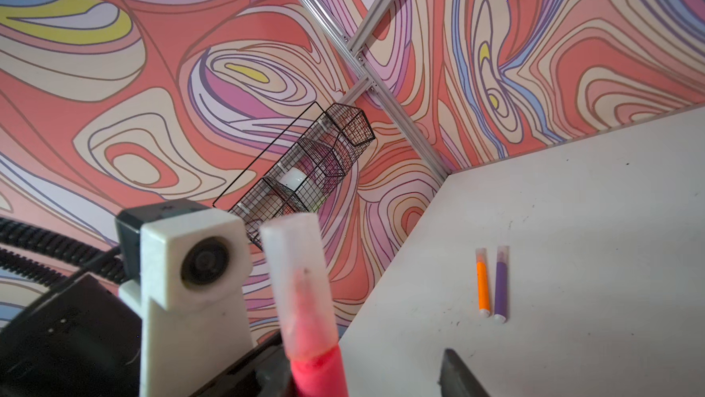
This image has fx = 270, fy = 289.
Suppose the robot picks up the pink pen near (317,374), then the orange pen near (484,306). Which way does its hand move between the picks, left or right? Answer: right
In the camera view, is neither 'the gripper is left of the whole purple pen near (503,251)' nor 'the whole purple pen near (503,251) is right of the gripper' false? Answer: yes
Suppose the pink pen near (317,374) gets towed away from the whole purple pen near (503,251). Which side of the pink pen near (317,374) is at the back, right or left? Answer: right
If the robot kept only the right half of the image, would the orange pen near (484,306) still be visible? Answer: yes
